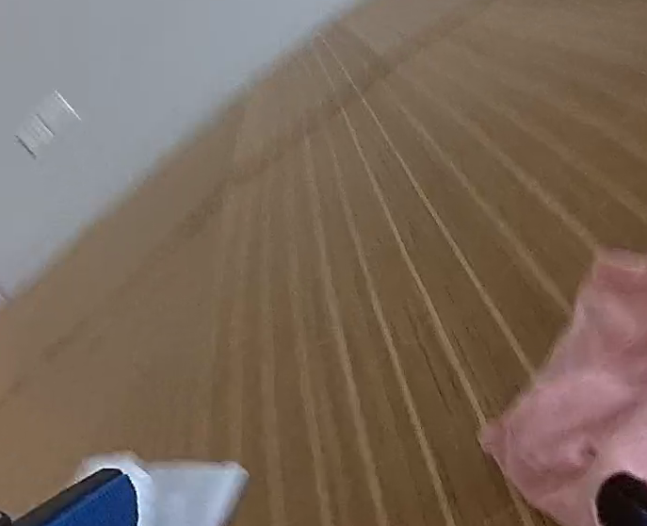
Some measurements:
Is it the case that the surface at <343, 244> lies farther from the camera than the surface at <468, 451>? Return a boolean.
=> True
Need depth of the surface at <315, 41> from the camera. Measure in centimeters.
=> 141.7 cm.
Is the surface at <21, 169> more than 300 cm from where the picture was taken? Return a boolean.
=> False
